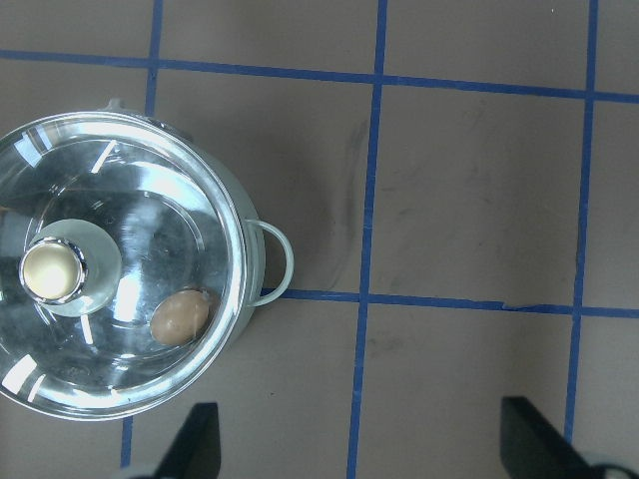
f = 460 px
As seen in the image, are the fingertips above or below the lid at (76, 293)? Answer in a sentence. The fingertips appear below the lid at (76, 293) in the image.
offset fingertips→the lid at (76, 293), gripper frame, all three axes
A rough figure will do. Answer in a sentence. Reaching the lid at (76, 293) means the fingers travel 17 cm left, 1 cm up and 15 cm forward.
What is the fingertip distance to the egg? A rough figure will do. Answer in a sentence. Distance from the claw tips to the egg is estimated at 28 cm.
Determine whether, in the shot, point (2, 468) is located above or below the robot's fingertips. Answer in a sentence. In the shot, point (2, 468) is below the robot's fingertips.
